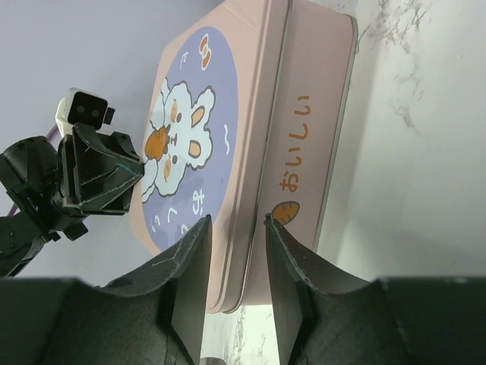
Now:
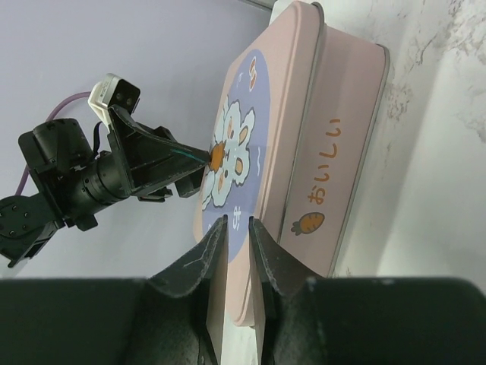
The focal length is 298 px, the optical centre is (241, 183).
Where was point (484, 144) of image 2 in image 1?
[408, 128]
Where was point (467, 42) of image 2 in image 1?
[394, 32]
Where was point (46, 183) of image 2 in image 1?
moved
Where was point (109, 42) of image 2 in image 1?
[65, 38]
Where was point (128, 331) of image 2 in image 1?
on the gripper
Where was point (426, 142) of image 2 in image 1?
[363, 129]
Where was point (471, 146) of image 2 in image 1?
[399, 131]
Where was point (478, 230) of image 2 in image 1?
[405, 209]
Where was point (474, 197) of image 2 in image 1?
[402, 179]
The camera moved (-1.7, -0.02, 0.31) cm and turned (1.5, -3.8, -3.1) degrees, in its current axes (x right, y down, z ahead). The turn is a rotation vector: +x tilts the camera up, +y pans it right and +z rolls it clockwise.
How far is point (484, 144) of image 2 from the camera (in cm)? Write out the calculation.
In image 1: (408, 128)
Lens distortion: small
Corrected for the turn = (408, 128) rotated by (-1.5, 3.8, 3.1) degrees = (437, 144)
Disparity in x = 437 − 484 = -47 px
Pixels from centre = 437 − 241 = 196 px
Depth = (focal length × move right − pixels from centre × move ahead) ÷ disparity = (298 × (-1.7) − 196 × 0.31) ÷ (-47) = (-506.6 − 60.76) ÷ (-47) = -567.36 ÷ (-47) = 12.1 cm
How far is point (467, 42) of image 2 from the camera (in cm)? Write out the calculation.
In image 1: (394, 32)
Lens distortion: small
Corrected for the turn = (394, 32) rotated by (-1.5, 3.8, 3.1) degrees = (426, 45)
Disparity in x = 426 − 467 = -41 px
Pixels from centre = 426 − 241 = 185 px
Depth = (focal length × move right − pixels from centre × move ahead) ÷ disparity = (298 × (-1.7) − 185 × 0.31) ÷ (-41) = (-506.6 − 57.35) ÷ (-41) = -563.95 ÷ (-41) = 13.8 cm
